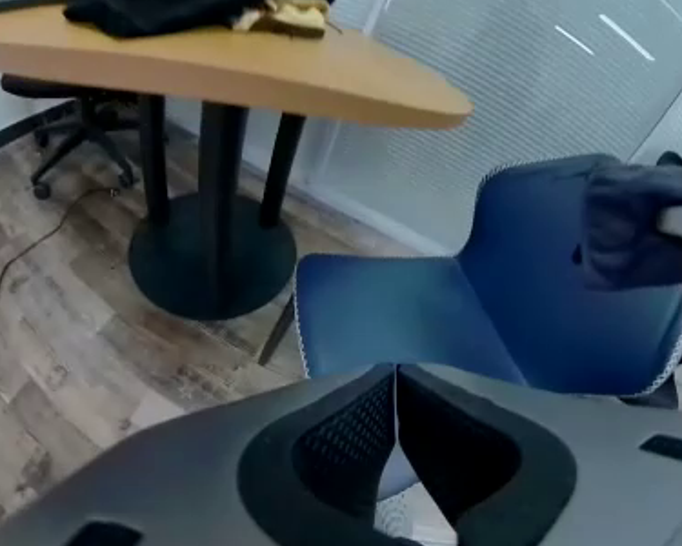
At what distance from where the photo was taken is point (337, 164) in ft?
3.684

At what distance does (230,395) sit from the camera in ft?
2.232

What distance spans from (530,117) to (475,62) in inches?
10.54

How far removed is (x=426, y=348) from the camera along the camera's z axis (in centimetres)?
43.0

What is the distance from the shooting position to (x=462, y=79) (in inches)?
27.76

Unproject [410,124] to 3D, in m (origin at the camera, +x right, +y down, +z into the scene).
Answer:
(0.063, -0.140, 0.229)

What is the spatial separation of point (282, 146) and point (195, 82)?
717 mm

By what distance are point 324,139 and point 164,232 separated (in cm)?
70.3

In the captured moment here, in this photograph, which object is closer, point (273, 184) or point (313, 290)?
point (313, 290)

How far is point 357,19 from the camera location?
69.1 centimetres

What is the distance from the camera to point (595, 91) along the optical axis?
0.533 meters

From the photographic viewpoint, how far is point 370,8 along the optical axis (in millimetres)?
652

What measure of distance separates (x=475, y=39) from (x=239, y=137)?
799mm

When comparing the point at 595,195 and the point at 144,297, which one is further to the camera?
the point at 144,297

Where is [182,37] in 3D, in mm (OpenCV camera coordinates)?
(-126, -166, 150)

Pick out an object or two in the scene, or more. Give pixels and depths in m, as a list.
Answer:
- seat (388,319): 0.446 m
- cloth (633,222): 0.138 m

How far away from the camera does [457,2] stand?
0.547 m

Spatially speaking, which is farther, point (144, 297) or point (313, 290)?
point (144, 297)
